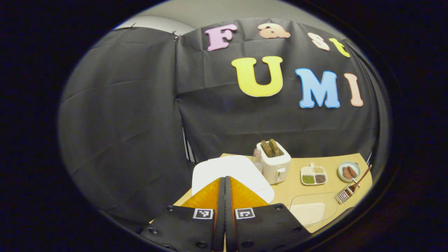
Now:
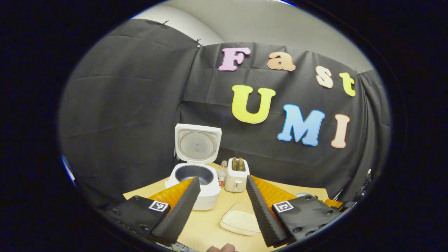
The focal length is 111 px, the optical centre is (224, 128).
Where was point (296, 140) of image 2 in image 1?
[320, 104]
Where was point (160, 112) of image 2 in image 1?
[156, 114]
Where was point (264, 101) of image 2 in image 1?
[274, 69]
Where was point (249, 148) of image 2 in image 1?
[273, 126]
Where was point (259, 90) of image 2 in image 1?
[264, 59]
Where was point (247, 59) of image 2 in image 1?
[236, 34]
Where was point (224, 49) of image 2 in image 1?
[206, 31]
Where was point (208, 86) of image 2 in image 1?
[201, 70]
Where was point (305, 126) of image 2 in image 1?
[323, 88]
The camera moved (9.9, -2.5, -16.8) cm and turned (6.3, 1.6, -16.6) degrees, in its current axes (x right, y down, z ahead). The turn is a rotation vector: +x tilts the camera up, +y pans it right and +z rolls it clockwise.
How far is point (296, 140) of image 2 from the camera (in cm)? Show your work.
Same point in image 1: (320, 104)
Lens distortion: too large to triangulate
Depth ≈ 76.3 cm
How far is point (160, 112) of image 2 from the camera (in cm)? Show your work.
Same point in image 1: (156, 114)
Lens distortion: too large to triangulate
Depth ≈ 91.5 cm
